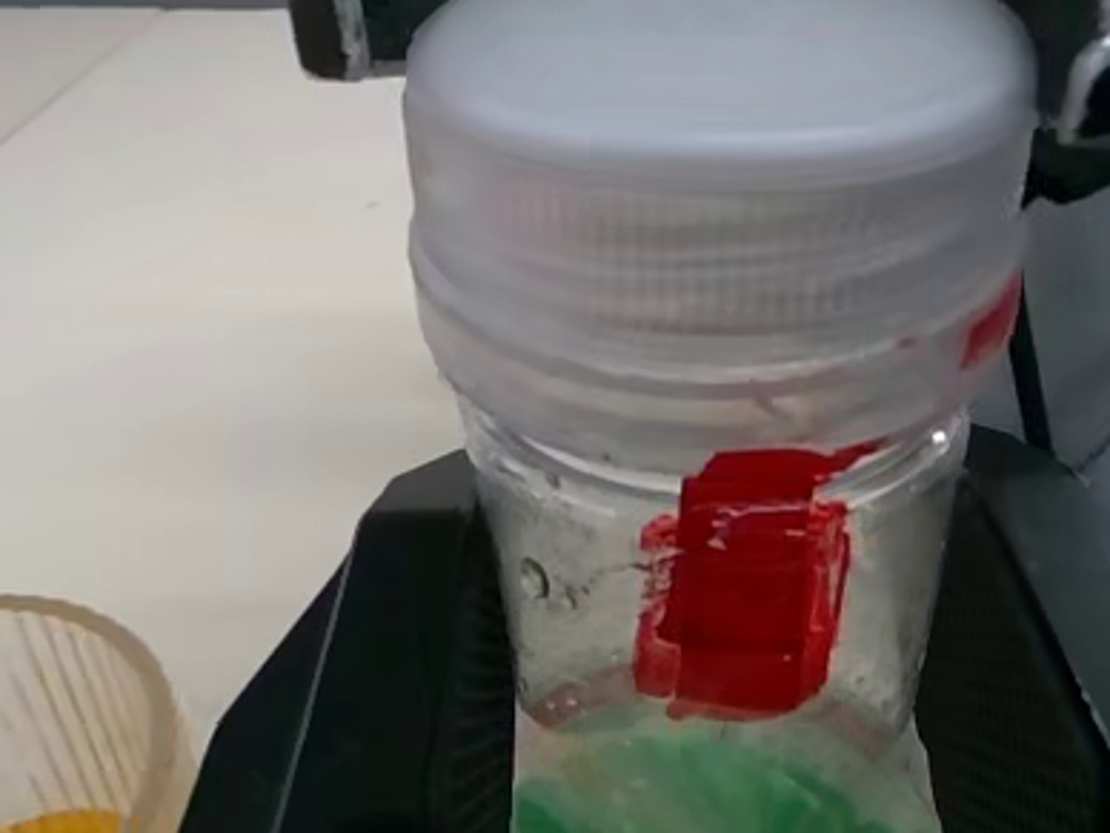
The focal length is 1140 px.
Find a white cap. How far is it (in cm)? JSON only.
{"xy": [719, 164], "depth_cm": 5.2}
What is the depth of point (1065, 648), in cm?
6.1
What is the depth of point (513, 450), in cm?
6.7
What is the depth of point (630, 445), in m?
0.06
